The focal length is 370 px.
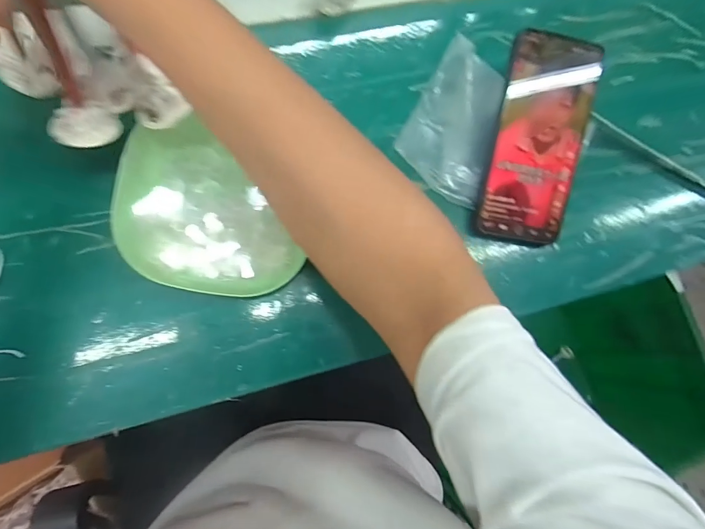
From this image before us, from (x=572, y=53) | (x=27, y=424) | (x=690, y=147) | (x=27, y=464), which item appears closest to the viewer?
(x=27, y=424)

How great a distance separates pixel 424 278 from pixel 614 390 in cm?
114.0

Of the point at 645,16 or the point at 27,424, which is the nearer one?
the point at 27,424

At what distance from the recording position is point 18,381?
26.1 cm

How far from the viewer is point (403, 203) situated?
20.7cm

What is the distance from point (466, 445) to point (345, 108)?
0.28 metres

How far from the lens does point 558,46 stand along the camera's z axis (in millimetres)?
318

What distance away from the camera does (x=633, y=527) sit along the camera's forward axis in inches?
5.57

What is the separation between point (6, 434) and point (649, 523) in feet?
1.27

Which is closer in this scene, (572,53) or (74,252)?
(74,252)

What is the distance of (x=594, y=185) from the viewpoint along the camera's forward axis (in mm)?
394

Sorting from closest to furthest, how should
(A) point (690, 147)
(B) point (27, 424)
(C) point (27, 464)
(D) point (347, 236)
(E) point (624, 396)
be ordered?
(D) point (347, 236)
(B) point (27, 424)
(A) point (690, 147)
(C) point (27, 464)
(E) point (624, 396)

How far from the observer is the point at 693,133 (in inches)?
15.60

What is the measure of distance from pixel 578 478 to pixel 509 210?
22.2 cm

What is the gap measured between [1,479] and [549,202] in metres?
1.20

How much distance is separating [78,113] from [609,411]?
1359mm

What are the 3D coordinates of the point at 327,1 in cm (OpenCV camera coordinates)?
(-2.3, -22.9, 33.9)

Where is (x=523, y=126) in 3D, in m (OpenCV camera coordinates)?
(0.138, -0.111, 0.318)

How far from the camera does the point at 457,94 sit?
0.34 meters

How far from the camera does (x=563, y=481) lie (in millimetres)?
155

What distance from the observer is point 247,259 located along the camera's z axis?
11.31 inches

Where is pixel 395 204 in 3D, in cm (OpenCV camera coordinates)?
(2.3, -3.2, 20.6)

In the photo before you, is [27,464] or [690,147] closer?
[690,147]
